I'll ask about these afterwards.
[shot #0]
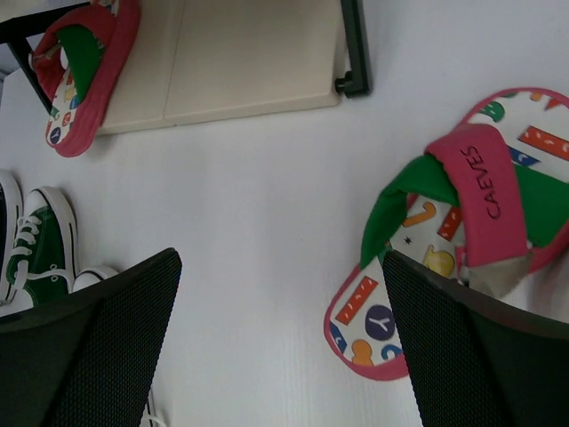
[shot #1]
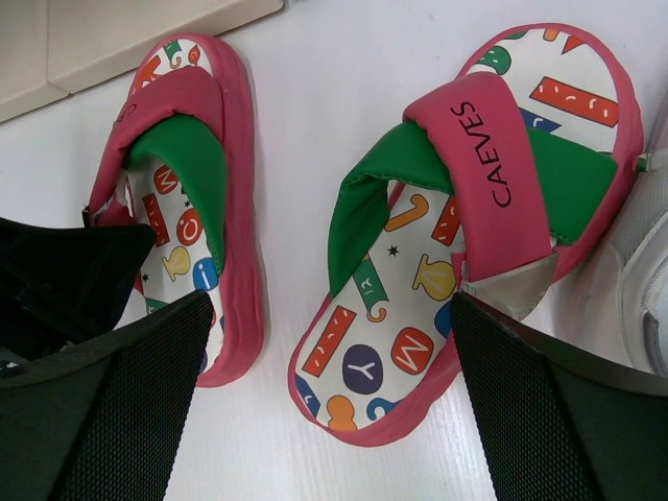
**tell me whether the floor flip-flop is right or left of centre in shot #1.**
right

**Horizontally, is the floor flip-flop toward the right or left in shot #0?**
right

